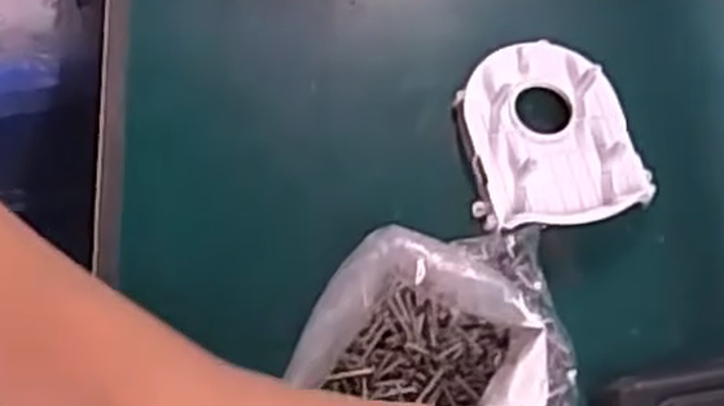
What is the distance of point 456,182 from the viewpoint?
0.410m

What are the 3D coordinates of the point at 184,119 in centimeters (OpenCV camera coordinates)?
(-7.7, -3.6, 41.6)

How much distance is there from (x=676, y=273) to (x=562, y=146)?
0.067 m

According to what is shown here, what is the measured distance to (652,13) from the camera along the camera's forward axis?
1.470ft

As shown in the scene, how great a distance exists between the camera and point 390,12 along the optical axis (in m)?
0.440

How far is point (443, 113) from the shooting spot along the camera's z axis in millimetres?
421

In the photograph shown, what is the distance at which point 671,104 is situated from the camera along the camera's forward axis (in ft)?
1.422

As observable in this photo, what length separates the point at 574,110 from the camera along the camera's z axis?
418mm

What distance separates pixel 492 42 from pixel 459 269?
0.399ft

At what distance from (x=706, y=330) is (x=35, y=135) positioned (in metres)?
0.376

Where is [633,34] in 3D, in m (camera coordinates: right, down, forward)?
(0.116, -0.073, 0.445)

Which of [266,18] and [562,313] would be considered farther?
[266,18]

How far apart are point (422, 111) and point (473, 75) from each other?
0.027 m

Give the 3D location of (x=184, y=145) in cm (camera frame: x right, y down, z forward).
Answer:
(-7.6, -2.5, 41.2)

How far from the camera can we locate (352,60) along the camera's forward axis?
1.412 feet

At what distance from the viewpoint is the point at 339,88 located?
0.425m

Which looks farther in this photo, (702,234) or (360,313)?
(702,234)

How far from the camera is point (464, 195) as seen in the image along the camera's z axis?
408mm

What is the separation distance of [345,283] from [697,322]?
0.140 meters

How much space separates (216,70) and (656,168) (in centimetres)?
19.0

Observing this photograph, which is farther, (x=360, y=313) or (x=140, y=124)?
(x=140, y=124)
